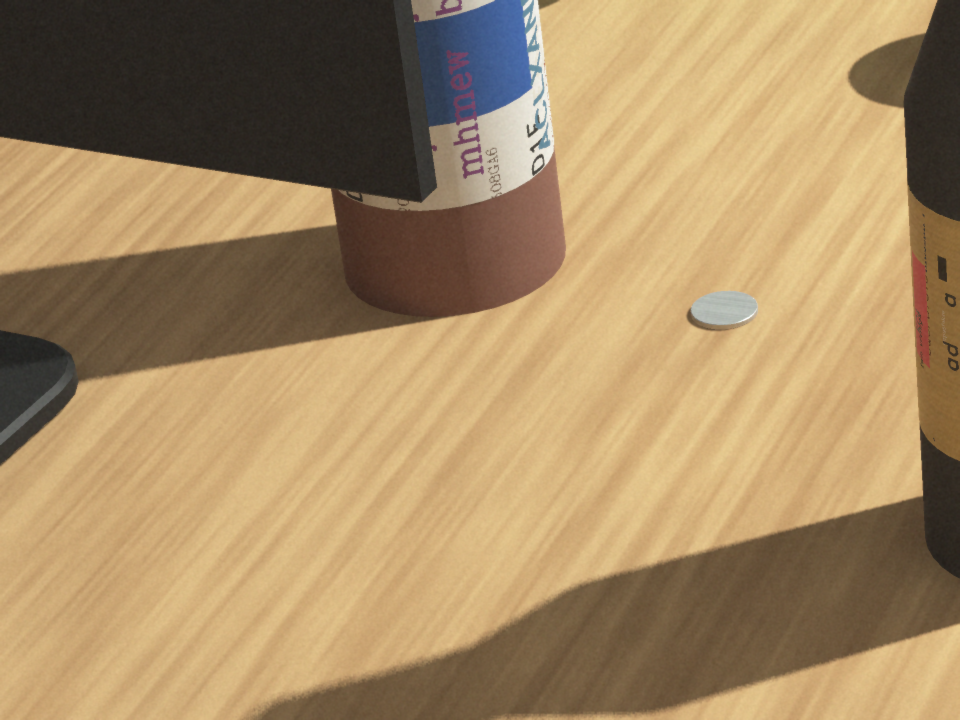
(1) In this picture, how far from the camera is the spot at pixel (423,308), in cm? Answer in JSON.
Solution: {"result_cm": 100.2}
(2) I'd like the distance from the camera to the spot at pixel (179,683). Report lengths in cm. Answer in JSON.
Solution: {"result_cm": 84.5}
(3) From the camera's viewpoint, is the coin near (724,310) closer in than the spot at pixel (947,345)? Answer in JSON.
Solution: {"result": false}
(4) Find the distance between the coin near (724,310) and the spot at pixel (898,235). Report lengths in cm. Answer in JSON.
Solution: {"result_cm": 7.3}
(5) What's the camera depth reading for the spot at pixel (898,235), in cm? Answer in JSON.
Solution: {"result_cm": 101.4}
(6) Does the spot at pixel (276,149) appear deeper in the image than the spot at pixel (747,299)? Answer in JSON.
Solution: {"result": false}
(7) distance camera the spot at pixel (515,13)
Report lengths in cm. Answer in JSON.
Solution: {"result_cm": 96.4}
